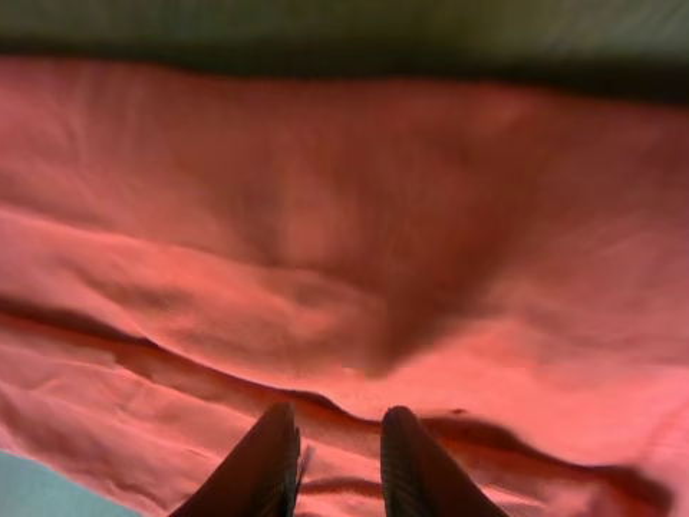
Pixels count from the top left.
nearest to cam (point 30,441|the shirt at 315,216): shirt at 315,216
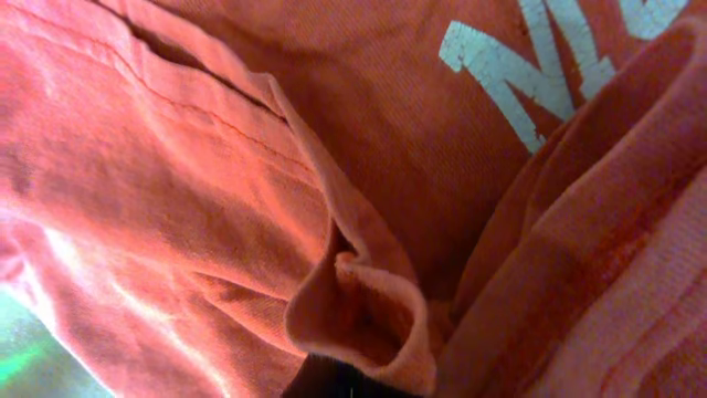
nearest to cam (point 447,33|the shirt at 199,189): point 447,33
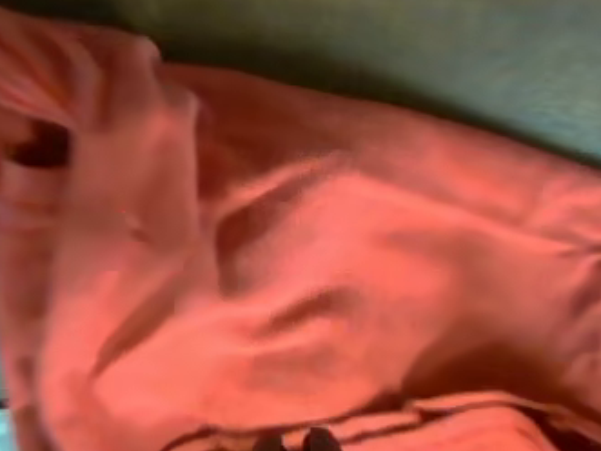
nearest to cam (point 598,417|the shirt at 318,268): shirt at 318,268
